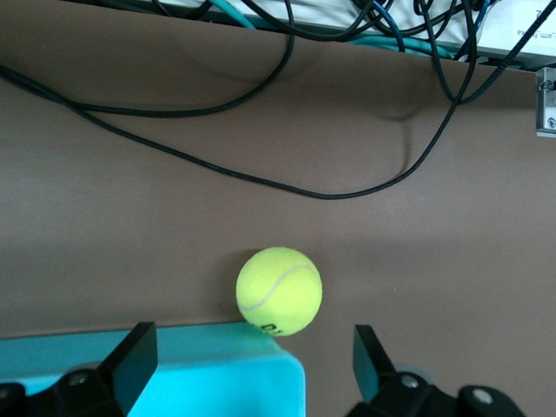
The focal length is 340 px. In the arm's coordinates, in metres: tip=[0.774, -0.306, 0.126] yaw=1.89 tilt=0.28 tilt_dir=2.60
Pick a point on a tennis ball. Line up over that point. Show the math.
Tennis ball: pixel (279, 287)
Spot straight below the gripper: (239, 297)
Gap right in the image ≈ 0.026 m
Gap up in the image ≈ 0.009 m
Image right, in the arm's axes = (cos(yaw), sin(yaw)) = (cos(1.89), sin(1.89)) = (-0.314, 0.949)
Image up, in the arm's axes = (-sin(yaw), cos(yaw)) = (-0.949, -0.314)
Move = gap right × image right + gap up × image up = 0.026 × (-0.314, 0.949) + 0.009 × (-0.949, -0.314) = (-0.017, 0.022) m
New position = tip + move = (0.774, -0.306) + (-0.017, 0.022) = (0.757, -0.284) m
Distance to move = √((-0.017)² + 0.022²) = 0.028 m
Lined up before moving (within 0.02 m)? 0.028 ≥ 0.02, so no
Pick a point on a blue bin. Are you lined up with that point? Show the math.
Blue bin: pixel (188, 384)
Spot straight below the gripper: (239, 297)
Gap right in the image ≈ -0.039 m
Gap up in the image ≈ -0.073 m
Image right, in the arm's axes = (cos(yaw), sin(yaw)) = (cos(1.89), sin(1.89)) = (-0.314, 0.949)
Image up, in the arm's axes = (-sin(yaw), cos(yaw)) = (-0.949, -0.314)
Move = gap right × image right + gap up × image up = -0.039 × (-0.314, 0.949) + (-0.073) × (-0.949, -0.314) = (0.082, -0.014) m
New position = tip + move = (0.774, -0.306) + (0.082, -0.014) = (0.856, -0.320) m
Distance to move = √(0.082² + (-0.014)²) = 0.083 m
Lined up (within 0.02 m)? 0.083 ≥ 0.02, so no
